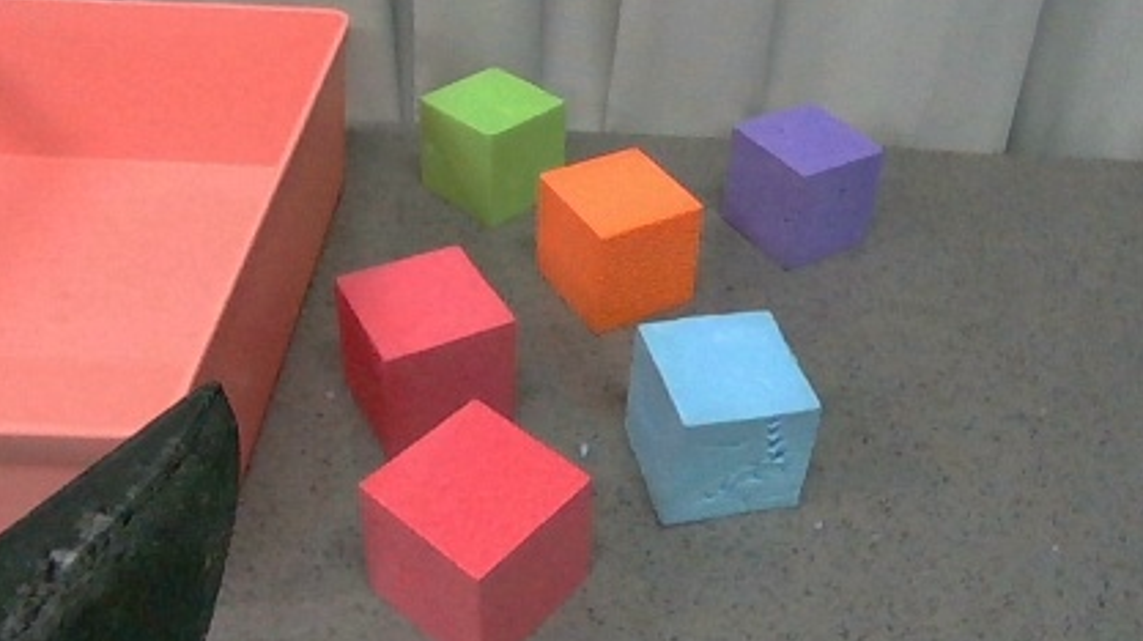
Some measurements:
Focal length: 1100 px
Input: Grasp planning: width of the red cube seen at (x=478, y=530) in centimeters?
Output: Approx. 8.5 centimeters.
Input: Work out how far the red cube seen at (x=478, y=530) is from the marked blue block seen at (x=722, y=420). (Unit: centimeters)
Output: Approx. 10.6 centimeters.
